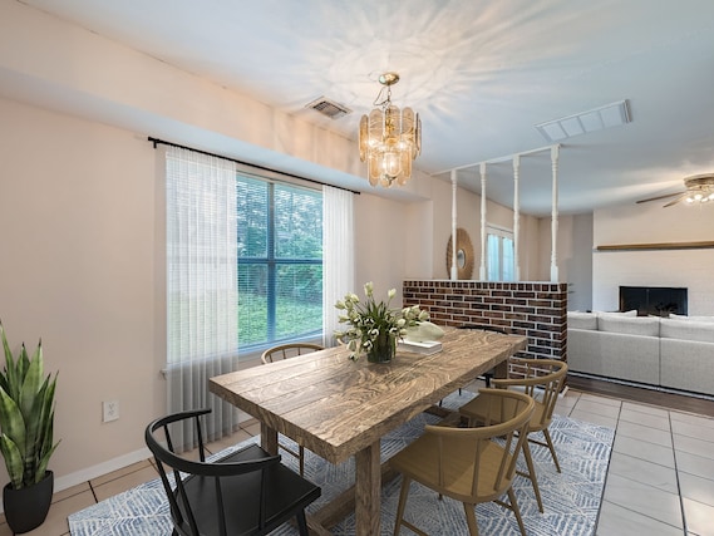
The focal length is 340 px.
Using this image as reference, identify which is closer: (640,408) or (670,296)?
(640,408)

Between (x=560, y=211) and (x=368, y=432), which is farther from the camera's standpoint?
(x=560, y=211)

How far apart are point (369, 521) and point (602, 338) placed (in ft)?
12.2

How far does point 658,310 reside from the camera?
5924mm

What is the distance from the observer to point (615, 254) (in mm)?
6369

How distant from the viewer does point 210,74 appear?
219 cm

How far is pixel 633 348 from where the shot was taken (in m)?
3.69

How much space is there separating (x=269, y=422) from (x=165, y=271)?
5.20 ft

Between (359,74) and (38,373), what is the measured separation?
244 centimetres

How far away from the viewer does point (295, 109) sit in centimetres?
265

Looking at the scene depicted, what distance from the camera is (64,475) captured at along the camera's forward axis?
1.98 meters

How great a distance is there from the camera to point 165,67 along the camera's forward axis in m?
2.07

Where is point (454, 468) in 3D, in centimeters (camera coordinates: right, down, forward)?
(42, 87, 148)

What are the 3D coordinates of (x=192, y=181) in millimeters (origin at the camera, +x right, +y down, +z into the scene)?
(-1228, -645, 2506)

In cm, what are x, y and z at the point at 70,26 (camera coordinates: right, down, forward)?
(-149, -125, 173)

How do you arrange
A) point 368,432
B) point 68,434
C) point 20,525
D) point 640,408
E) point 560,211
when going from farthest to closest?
point 560,211
point 640,408
point 68,434
point 20,525
point 368,432

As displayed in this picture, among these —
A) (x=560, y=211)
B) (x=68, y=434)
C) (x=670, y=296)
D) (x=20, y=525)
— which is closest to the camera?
(x=20, y=525)

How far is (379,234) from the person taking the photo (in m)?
4.27

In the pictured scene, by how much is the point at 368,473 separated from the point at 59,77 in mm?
2391

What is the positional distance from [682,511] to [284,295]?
3.02 metres

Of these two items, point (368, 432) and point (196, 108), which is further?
point (196, 108)

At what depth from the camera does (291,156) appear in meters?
2.77

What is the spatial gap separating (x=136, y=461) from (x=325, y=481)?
4.31 ft
